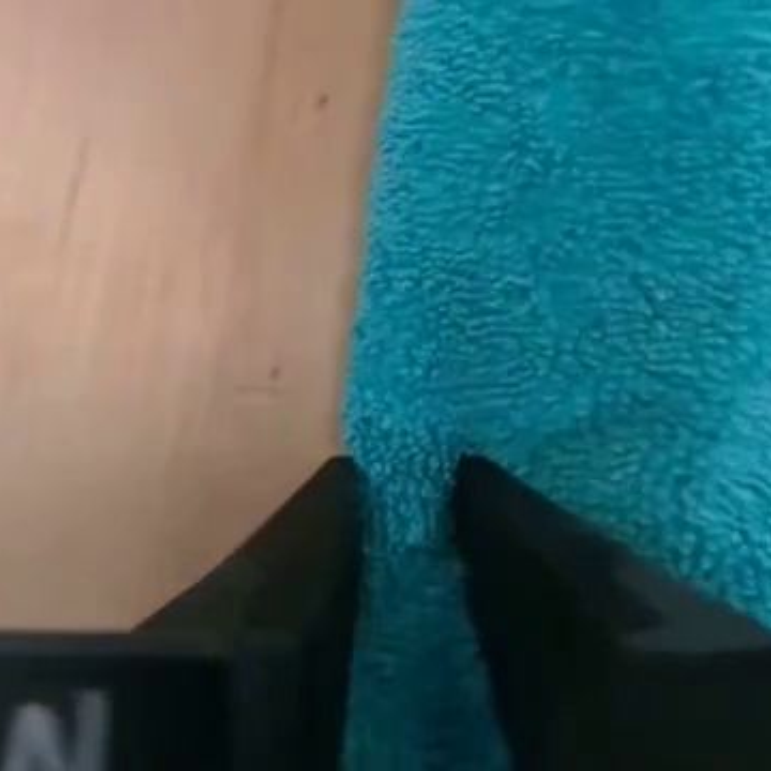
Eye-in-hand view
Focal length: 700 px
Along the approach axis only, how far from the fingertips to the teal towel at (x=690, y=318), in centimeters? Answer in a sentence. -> The fingertips would draw level with the teal towel at (x=690, y=318) after a forward move of 0.5 cm.
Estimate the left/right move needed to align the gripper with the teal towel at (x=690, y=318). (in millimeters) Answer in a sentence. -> I need to move sideways to line up with the teal towel at (x=690, y=318), and the move is 42 mm right.
